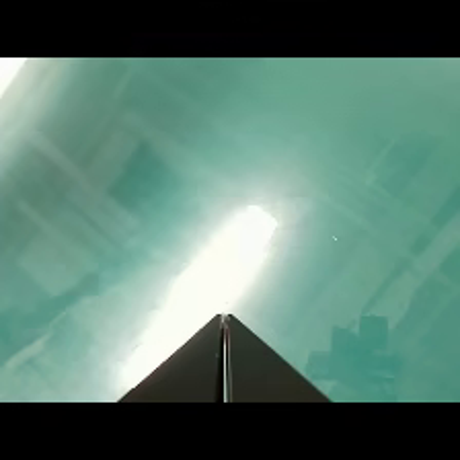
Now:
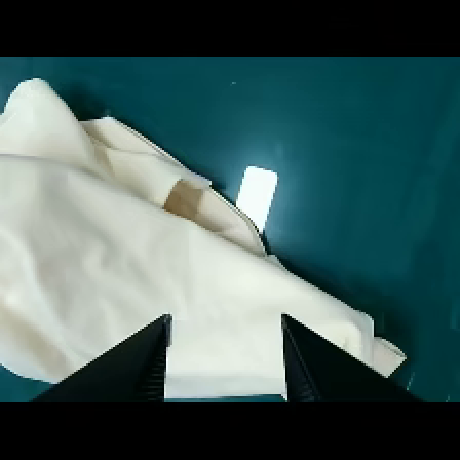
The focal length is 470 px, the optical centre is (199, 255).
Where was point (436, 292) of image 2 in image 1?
out of view
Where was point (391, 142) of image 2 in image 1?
out of view
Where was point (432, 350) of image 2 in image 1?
out of view
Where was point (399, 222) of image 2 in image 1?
out of view
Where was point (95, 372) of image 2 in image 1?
on the gripper
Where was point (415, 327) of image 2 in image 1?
out of view
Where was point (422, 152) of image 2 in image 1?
out of view
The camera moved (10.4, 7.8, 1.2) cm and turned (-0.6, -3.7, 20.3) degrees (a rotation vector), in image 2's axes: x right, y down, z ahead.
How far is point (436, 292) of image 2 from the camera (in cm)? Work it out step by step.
Same point in image 1: out of view, so can't triangulate
Depth ≈ 32.4 cm
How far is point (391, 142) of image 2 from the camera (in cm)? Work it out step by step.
Same point in image 1: out of view, so can't triangulate
Depth ≈ 33.2 cm
